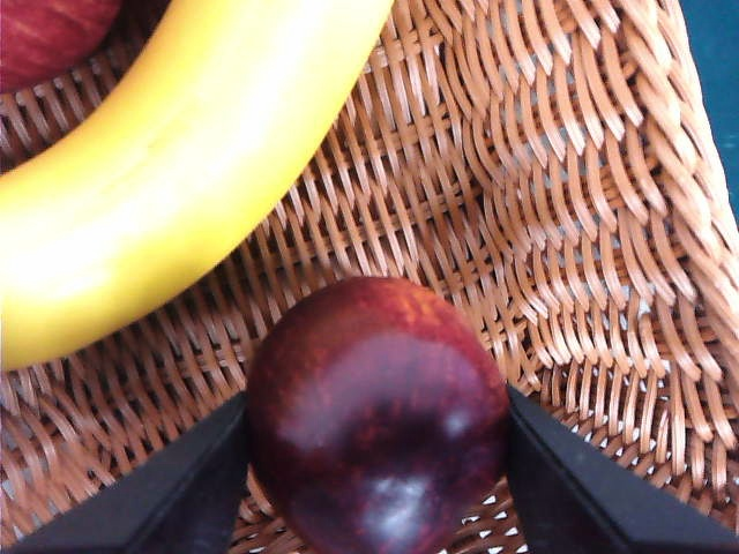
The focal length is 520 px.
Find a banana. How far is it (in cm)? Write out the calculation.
Position in the image: (151, 173)
Opposite edges: (108, 96), (249, 234)
Span in pixels = sqrt((249 - 108)**2 + (234 - 96)**2) = 197 px
Physical span ~ 4.1 cm
Depth = focal length * physical span / span in pixels = 520 * 4.1 / 197 = 10.8 cm
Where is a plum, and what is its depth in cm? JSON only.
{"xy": [378, 417], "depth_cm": 9.3}
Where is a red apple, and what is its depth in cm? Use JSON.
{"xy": [46, 35], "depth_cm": 10.4}
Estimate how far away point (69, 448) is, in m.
0.143
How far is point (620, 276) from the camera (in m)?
0.130
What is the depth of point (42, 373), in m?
0.143
